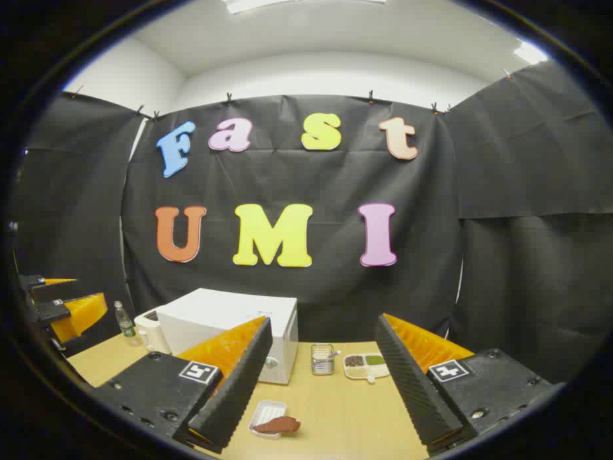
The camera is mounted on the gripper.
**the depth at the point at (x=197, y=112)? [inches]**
Approximately 36.9 in.

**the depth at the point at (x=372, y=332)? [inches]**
Approximately 33.2 in.

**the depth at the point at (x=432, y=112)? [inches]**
Approximately 34.6 in.

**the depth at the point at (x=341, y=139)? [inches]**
Approximately 36.0 in.

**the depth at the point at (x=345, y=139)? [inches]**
Approximately 35.9 in.

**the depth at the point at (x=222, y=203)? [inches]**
Approximately 36.3 in.

